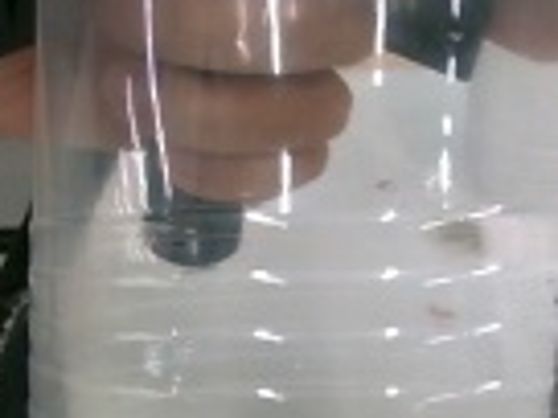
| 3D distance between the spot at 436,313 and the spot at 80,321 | 1.5 inches |
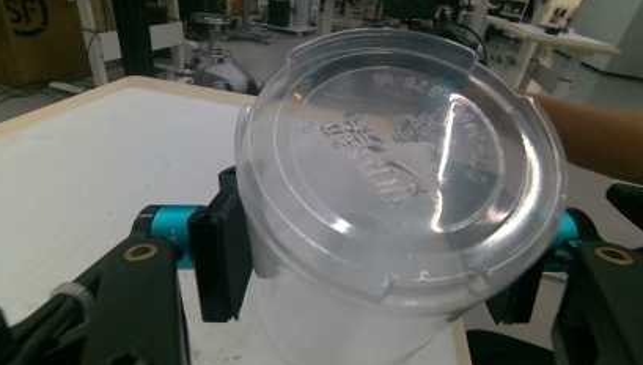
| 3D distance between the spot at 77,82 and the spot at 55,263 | 96.5 inches |
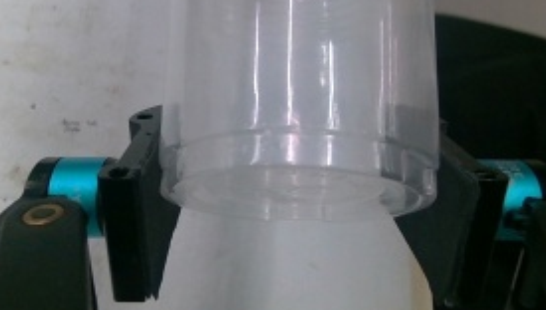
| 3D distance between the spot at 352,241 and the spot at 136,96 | 4.9 inches |
